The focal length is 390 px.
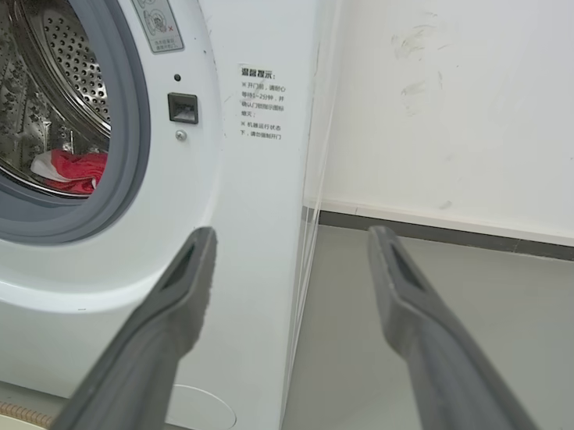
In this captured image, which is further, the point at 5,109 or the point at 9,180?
the point at 5,109

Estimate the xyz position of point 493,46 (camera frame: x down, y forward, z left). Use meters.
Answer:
(-0.322, 0.726, -0.391)

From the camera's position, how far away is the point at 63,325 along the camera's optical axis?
0.436 m

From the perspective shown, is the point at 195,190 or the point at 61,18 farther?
the point at 61,18

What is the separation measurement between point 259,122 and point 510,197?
81.1 cm

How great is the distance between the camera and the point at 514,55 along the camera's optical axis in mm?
728

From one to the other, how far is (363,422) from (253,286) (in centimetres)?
36.8

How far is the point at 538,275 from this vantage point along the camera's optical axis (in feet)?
2.899

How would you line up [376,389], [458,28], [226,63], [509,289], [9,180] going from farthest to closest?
[509,289] → [458,28] → [376,389] → [9,180] → [226,63]

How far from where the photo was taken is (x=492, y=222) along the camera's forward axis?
3.018 ft

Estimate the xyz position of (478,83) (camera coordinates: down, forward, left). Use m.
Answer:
(-0.265, 0.766, -0.381)

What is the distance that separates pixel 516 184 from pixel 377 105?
0.363m

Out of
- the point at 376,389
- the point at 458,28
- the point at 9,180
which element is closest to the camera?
the point at 9,180

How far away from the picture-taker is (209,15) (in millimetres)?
234

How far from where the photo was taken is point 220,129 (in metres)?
0.281

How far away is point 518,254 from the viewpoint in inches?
37.17

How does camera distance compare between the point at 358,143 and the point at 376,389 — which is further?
the point at 358,143

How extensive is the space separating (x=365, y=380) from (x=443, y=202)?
0.482 m

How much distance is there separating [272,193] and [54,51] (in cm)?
65.3

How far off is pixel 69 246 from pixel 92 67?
1.473ft

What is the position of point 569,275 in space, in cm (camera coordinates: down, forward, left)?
(14.0, 88.9, -66.0)

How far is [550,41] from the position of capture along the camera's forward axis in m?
0.701

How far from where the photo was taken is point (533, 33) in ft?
2.299
